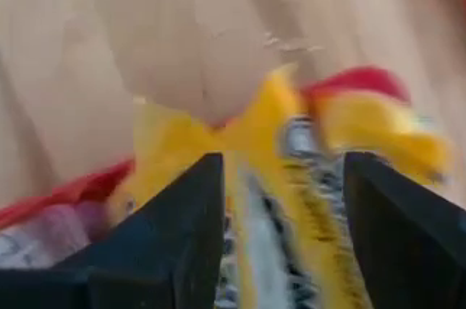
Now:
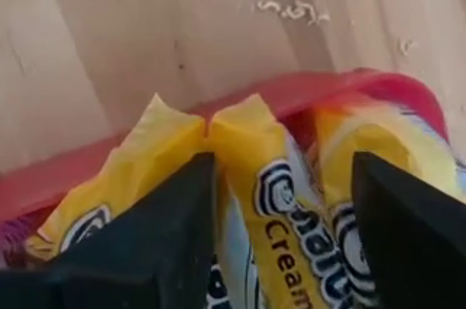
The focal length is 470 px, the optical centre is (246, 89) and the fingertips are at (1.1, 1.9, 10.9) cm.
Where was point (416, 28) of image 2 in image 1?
[382, 53]
